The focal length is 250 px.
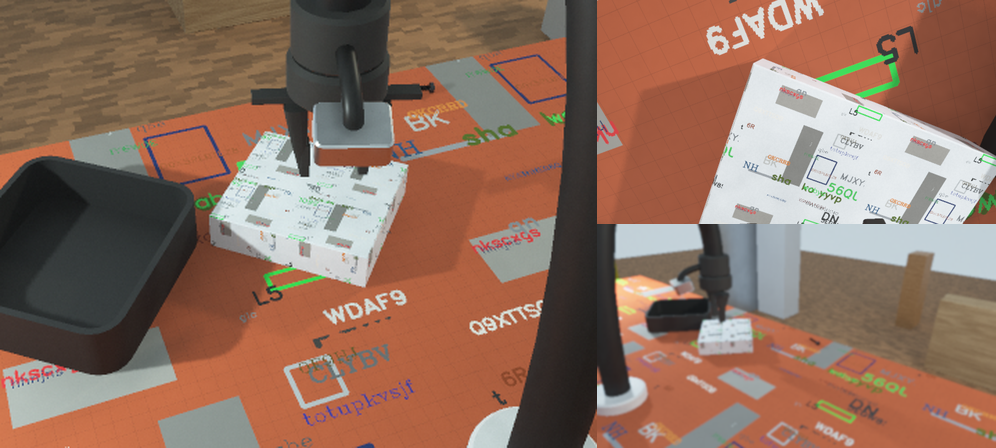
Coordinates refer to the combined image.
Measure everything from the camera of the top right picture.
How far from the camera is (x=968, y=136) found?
0.16 m

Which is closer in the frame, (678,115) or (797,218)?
(797,218)

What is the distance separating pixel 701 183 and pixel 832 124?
104 mm

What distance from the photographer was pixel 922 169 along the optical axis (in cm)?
12.8

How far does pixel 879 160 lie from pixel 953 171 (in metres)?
0.04

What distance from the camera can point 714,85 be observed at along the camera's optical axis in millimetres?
151

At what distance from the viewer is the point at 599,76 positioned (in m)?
0.15

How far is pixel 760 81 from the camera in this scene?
116 mm

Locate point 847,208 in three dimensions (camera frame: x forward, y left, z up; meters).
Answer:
(0.135, -0.028, -0.052)

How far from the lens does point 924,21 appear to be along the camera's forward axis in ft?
0.46

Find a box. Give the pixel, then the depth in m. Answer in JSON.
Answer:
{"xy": [838, 159], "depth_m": 0.127}

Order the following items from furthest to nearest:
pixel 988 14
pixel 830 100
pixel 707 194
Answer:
pixel 707 194 > pixel 988 14 > pixel 830 100

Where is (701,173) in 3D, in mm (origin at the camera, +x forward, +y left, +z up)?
(168, 63, -41)

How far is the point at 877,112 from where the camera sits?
120 mm

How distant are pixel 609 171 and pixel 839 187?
0.498 ft

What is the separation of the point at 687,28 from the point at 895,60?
12.1cm

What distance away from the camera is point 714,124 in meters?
0.16

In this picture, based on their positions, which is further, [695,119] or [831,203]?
[695,119]
